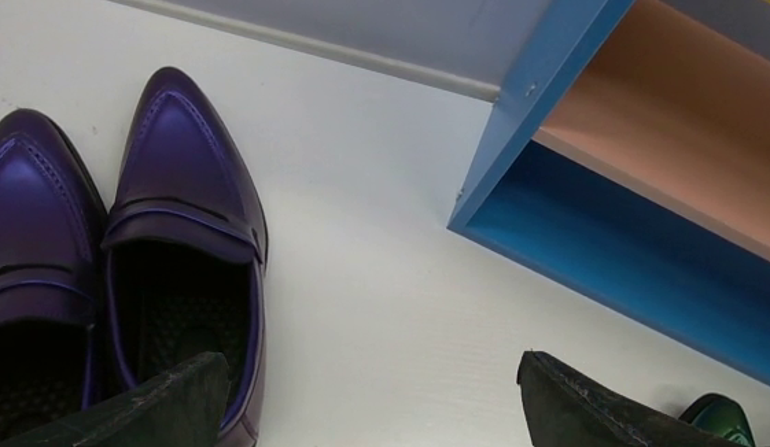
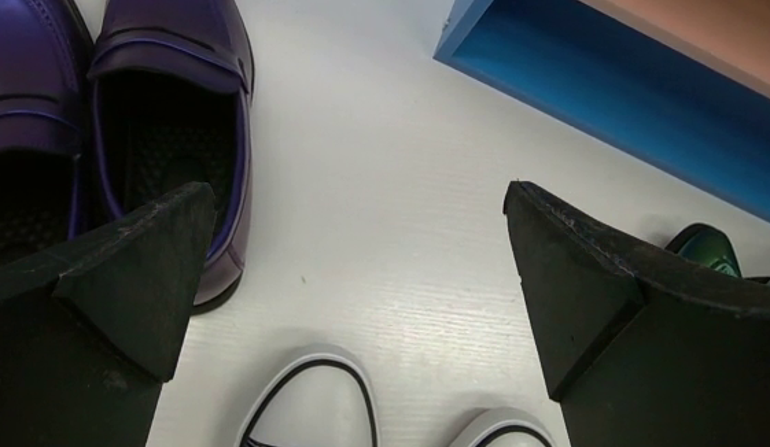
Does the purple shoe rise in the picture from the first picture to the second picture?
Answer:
Yes.
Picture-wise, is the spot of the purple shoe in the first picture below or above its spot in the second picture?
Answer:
Below.
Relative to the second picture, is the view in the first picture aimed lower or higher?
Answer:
Higher.
